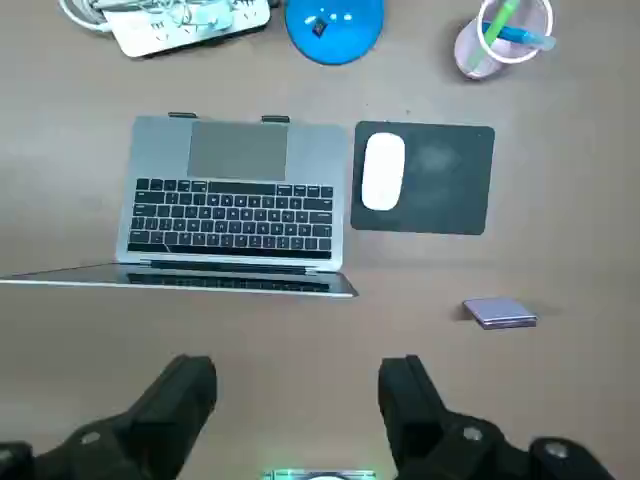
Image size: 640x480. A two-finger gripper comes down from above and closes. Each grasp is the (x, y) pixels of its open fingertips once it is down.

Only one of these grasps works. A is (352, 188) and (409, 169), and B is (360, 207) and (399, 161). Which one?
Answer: A

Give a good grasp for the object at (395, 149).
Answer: [[356, 169], [407, 174]]

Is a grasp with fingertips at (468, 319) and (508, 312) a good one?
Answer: No

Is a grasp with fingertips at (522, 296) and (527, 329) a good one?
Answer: Yes

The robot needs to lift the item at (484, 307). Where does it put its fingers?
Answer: [[469, 316], [529, 307]]

